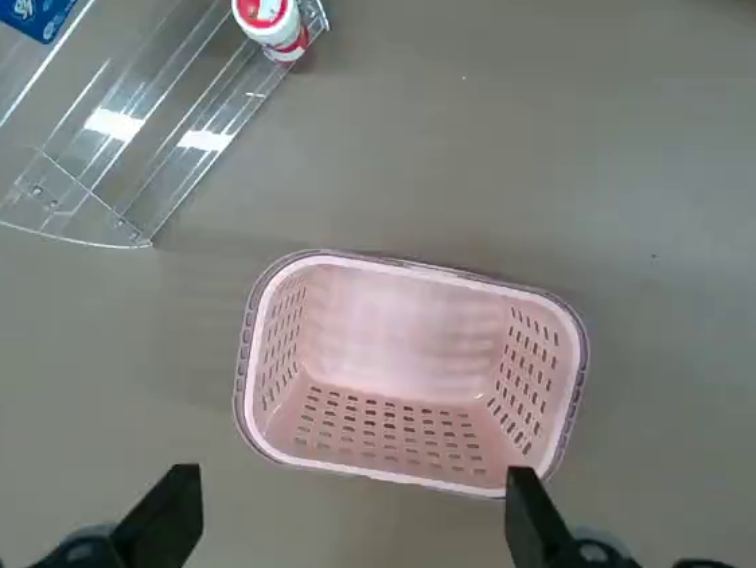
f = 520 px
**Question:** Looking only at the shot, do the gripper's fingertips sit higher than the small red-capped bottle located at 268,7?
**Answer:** no

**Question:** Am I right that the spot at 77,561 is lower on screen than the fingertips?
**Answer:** yes

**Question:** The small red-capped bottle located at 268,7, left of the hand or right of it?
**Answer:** left

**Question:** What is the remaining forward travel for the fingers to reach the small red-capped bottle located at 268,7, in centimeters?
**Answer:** 32.4 centimeters

